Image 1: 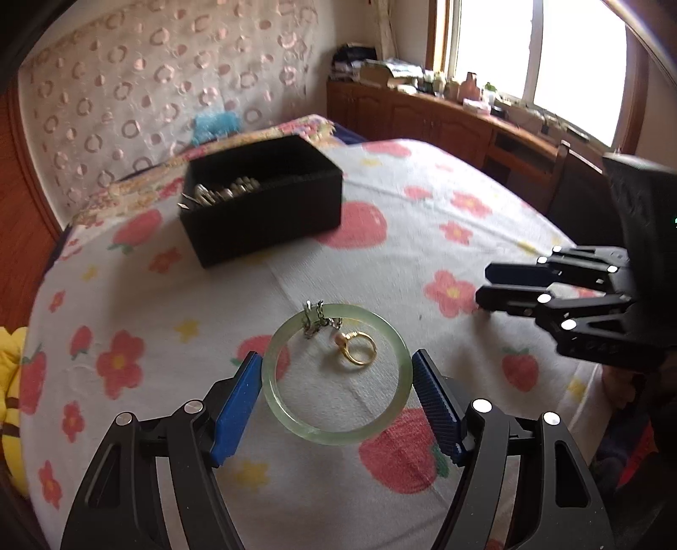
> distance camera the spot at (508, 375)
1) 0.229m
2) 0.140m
2)
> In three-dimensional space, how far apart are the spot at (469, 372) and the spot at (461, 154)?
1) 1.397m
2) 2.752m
1)
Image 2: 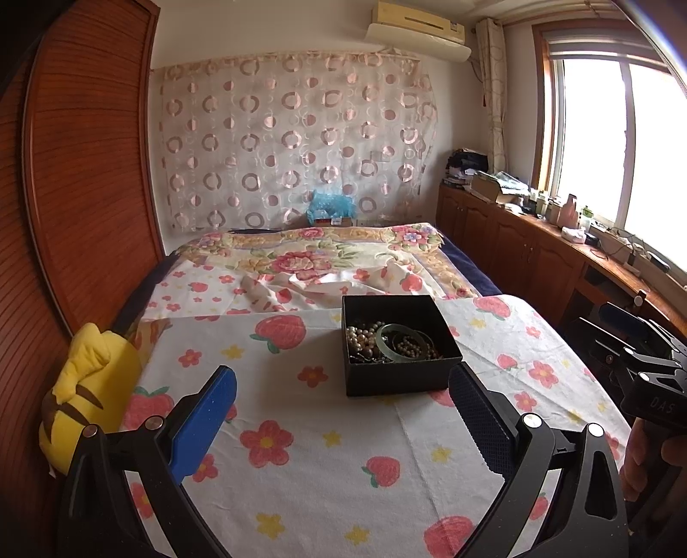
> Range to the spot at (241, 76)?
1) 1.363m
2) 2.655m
1)
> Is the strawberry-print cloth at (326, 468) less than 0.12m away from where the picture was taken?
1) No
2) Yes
1)
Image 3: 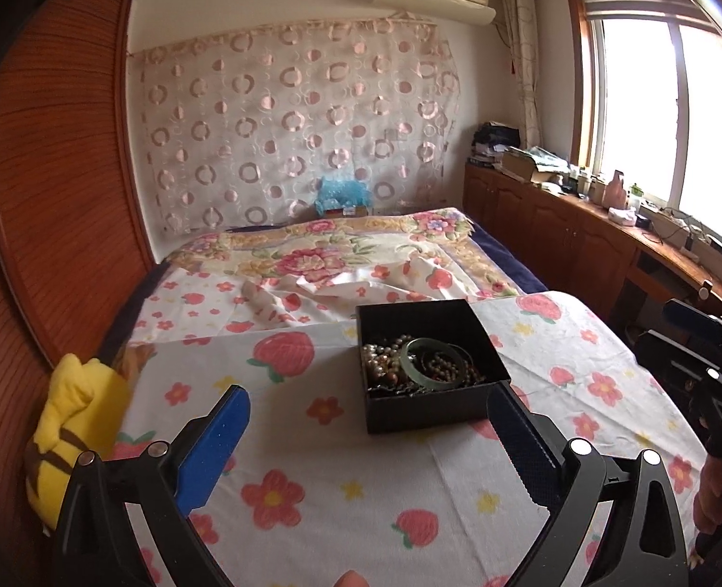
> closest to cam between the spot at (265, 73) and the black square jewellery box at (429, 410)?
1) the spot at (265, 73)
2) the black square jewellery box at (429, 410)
2)
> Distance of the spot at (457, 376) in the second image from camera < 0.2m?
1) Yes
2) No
1)
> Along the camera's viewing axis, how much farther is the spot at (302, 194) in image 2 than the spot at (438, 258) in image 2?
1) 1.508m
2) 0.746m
2)
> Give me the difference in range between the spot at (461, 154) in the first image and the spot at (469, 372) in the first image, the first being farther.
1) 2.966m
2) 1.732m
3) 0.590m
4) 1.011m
4)
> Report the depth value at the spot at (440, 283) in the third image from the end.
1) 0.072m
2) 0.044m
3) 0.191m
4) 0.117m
3)
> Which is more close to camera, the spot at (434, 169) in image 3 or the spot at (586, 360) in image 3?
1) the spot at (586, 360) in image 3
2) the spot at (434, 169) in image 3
1)
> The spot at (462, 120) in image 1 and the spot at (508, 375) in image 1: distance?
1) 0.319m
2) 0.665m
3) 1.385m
3)
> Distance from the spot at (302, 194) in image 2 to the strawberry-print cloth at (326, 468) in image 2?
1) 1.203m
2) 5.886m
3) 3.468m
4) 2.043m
4)
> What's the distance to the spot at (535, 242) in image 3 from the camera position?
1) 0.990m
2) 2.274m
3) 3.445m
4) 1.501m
4)
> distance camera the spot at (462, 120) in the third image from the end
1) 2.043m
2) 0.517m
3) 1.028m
3)
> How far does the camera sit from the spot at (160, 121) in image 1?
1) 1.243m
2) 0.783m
1)
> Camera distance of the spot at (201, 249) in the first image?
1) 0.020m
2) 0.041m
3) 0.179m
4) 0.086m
3)
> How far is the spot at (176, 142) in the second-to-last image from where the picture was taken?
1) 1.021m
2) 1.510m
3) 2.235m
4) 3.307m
2)
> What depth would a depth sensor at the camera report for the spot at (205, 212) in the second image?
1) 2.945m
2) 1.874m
2)
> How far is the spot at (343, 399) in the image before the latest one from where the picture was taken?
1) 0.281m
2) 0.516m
1)
